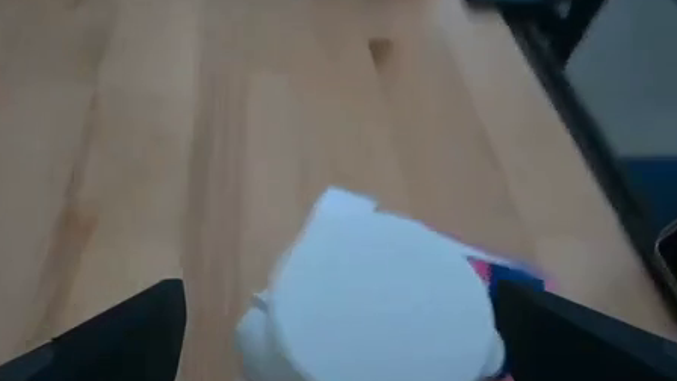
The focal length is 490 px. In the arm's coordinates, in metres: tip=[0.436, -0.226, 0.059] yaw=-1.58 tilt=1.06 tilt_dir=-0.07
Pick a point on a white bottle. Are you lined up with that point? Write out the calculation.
White bottle: at (370, 346)
Going straight down, the gripper lands at: (340, 303)
Offset right in the picture ≈ 0.002 m
Offset up in the picture ≈ -0.017 m
Picture right, in the arm's axes = (cos(yaw), sin(yaw)) = (cos(-1.58), sin(-1.58)) = (-0.009, -1.000)
Picture up, in the arm's axes = (-sin(yaw), cos(yaw)) = (1.000, -0.009)
Move = offset right × picture right + offset up × picture up = 0.002 × (-0.009, -1.000) + (-0.017) × (1.000, -0.009) = (-0.017, -0.002) m
Target = tip + move = (0.436, -0.226) + (-0.017, -0.002) = (0.419, -0.228) m
Length of the move = √((-0.017)² + (-0.002)²) = 0.017 m
Lined up (within 0.02 m)? 0.017 < 0.02, so yes
